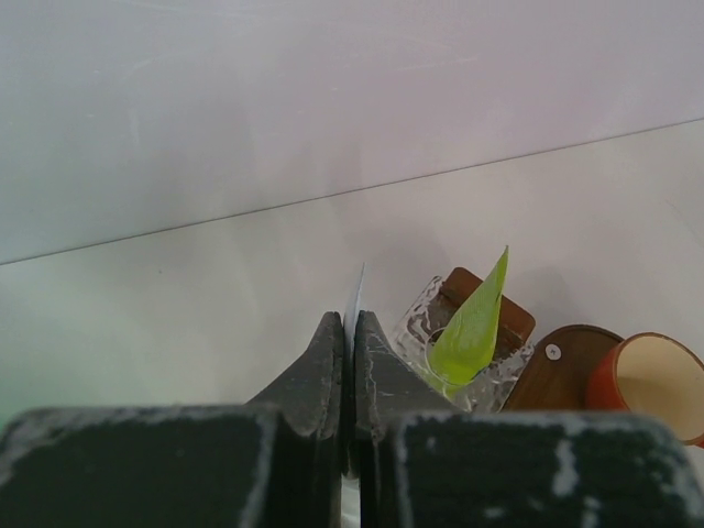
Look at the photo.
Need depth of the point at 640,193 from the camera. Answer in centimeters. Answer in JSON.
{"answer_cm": 45.0}

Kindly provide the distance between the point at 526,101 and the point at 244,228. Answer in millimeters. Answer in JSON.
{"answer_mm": 245}

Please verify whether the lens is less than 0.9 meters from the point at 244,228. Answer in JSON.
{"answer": true}

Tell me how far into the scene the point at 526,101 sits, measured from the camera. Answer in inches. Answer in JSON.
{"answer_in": 14.7}

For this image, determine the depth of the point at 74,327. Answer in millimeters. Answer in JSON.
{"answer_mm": 317}

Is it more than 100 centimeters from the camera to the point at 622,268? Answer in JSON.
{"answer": false}

